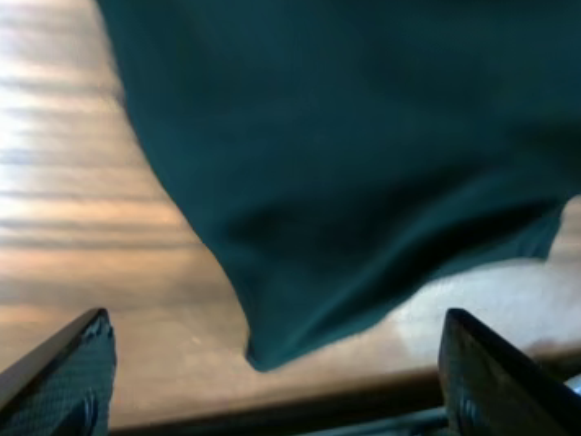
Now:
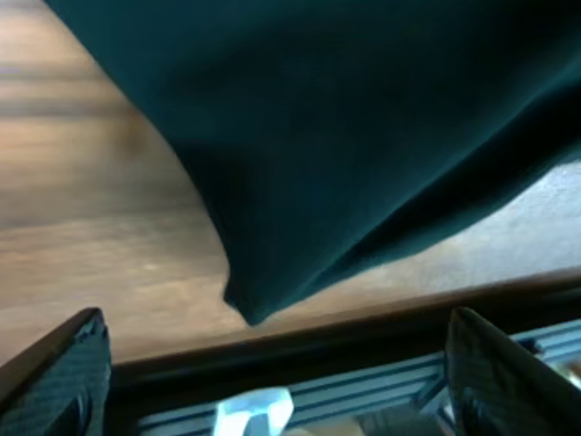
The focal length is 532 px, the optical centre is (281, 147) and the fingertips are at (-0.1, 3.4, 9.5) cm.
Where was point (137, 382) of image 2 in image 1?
[179, 434]
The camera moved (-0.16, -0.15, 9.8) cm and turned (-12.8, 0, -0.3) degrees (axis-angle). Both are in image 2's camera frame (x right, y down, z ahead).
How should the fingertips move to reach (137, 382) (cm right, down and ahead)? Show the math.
In image 1: (179, 434)
Lens distortion: small
Without the rotation = (179, 434) rotated by (12.8, 0, 0.3) degrees = (187, 295)
Disparity in y = 295 - 382 = -87 px
Pixels from centre = 295 - 147 = 148 px
Depth = (focal length · move down - pixels from centre · move ahead) / disparity = (532 · (-0.15) - 148 · 9.8) / (-87) = (-79.8 - 1450.4) / (-87) = -1530.2 / (-87) = 17.6 cm
Right of the camera = (x - centre x) · depth / focal length = (137 - 281) · 17.6 / 532 = -4.8 cm
Down from the camera = (y - centre y) · depth / focal length = (382 - 147) · 17.6 / 532 = 7.8 cm
From the fingertips = (right, down, depth) - fingertips = (-4.8, 7.8, 17.6) - (-0.1, 3.4, 9.5) = (-4.7, 4.4, 8.1) cm
Between the fingers? no
